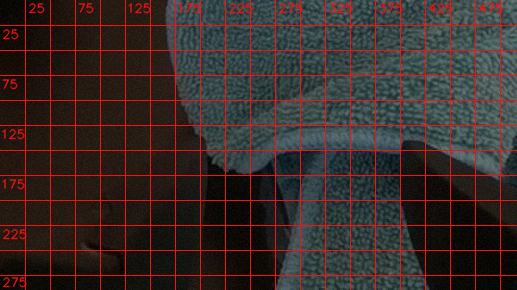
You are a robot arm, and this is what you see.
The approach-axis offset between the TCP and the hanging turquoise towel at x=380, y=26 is 61 millimeters.
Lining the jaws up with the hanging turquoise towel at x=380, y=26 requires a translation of 29 millimeters right and 14 millimeters up.
